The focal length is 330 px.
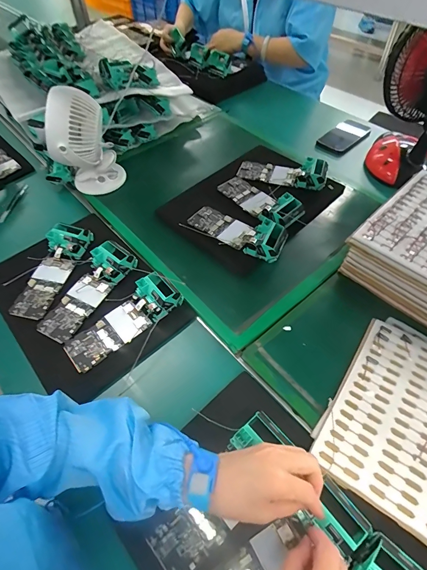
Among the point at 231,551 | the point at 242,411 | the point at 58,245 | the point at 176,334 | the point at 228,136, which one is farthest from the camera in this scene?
the point at 228,136

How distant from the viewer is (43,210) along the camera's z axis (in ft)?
2.387

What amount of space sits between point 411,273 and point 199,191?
0.428 m

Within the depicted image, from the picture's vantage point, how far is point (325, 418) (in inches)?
17.05

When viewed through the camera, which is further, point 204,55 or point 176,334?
point 204,55

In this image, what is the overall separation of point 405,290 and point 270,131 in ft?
2.237

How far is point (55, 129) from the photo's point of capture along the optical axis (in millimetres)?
558

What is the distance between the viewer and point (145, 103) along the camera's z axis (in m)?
0.783

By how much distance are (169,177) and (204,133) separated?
217 millimetres

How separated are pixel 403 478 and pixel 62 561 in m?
0.385

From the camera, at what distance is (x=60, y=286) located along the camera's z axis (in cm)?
58.6

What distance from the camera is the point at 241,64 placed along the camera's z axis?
972mm

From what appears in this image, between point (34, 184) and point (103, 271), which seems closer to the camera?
point (103, 271)

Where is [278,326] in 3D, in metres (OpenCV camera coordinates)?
(0.106, 0.067, 0.531)

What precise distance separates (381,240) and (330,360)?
198mm

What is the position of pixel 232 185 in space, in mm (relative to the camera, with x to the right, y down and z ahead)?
(42, -214, 710)

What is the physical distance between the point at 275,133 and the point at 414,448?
2.949 ft

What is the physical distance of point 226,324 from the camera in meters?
0.534

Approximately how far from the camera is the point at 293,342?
514mm

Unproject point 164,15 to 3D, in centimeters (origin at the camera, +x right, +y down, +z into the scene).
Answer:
(-20.5, -113.0, 138.2)

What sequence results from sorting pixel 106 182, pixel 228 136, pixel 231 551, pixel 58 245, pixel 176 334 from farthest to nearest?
pixel 228 136
pixel 106 182
pixel 58 245
pixel 176 334
pixel 231 551

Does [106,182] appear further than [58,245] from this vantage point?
Yes

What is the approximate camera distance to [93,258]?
591 mm
